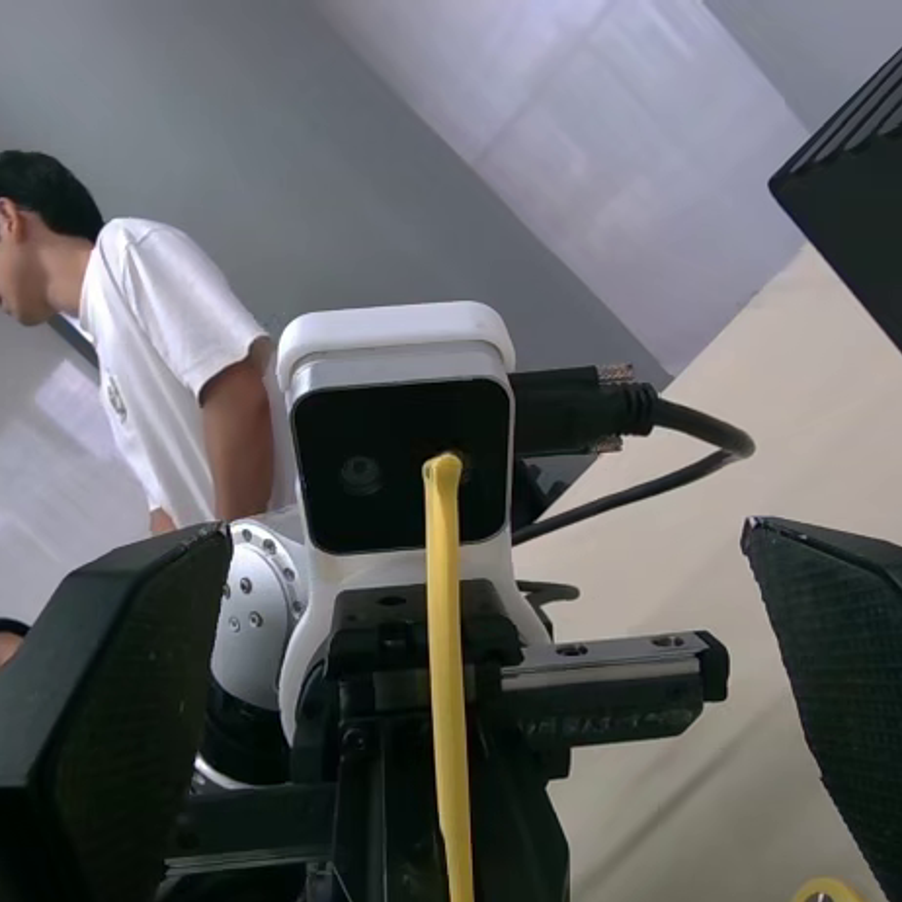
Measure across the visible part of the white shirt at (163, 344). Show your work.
Real size ≈ 34.5 cm
Edges: (130, 465), (192, 241)
Apparent size = √((192 − 130)² + (465 − 241)²) = 232 px
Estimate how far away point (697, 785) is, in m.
0.295
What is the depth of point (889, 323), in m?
0.162
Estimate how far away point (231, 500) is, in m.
1.054
